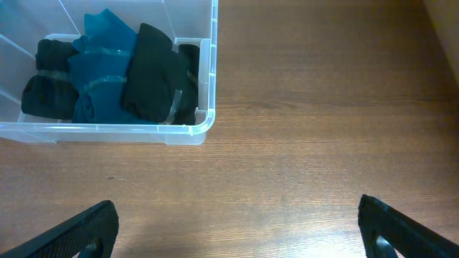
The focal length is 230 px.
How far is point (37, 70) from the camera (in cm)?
45.7
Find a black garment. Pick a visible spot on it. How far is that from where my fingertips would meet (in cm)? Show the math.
Where the fingertips would meet: pixel (226, 213), depth ≈ 9.5 cm
Black garment: pixel (50, 94), depth ≈ 40.9 cm
Forward = object depth − fingertip depth = 40.9 − 9.5 = 31.4 cm
Right of the fingertips ≈ -31.4 cm
Down from the fingertips ≈ -9.5 cm
Distance = √(forward² + right² + down²) = √(31.4² + (-31.4)² + (-9.5)²) = 45.4 cm
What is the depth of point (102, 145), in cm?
43.1
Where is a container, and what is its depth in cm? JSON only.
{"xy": [36, 20], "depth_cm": 45.7}
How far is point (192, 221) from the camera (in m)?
0.394
